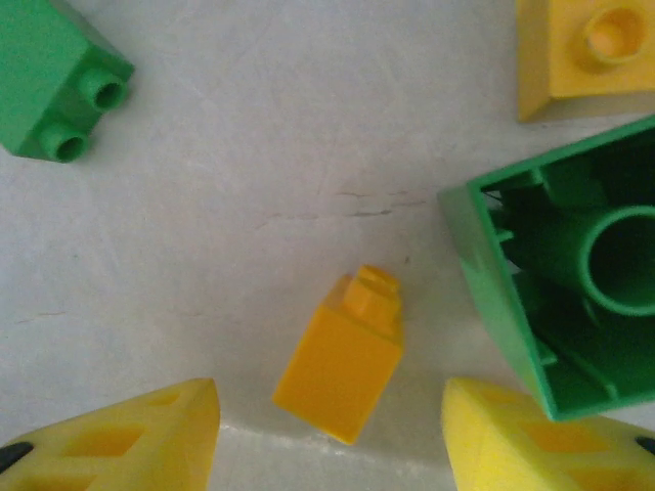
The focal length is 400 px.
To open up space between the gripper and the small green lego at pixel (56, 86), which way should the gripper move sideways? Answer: right
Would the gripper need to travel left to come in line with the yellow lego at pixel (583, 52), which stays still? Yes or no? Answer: No
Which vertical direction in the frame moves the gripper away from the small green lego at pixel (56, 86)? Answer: down
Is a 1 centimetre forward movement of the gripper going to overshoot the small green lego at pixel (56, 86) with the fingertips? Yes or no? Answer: No
